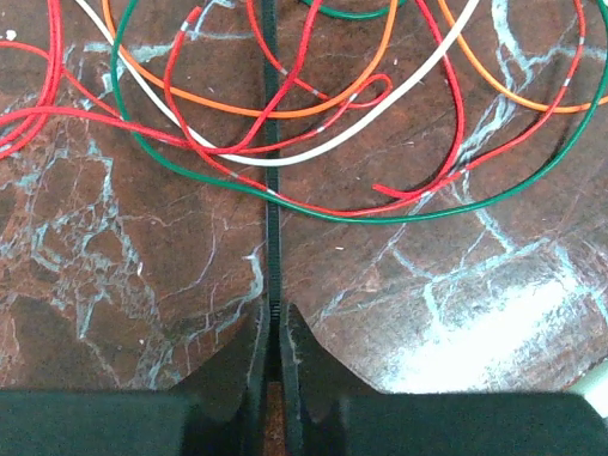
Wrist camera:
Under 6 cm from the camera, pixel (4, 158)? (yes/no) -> No.
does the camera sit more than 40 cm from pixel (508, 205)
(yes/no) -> No.
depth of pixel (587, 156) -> Around 16.2 cm.
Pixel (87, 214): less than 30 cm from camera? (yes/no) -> Yes.
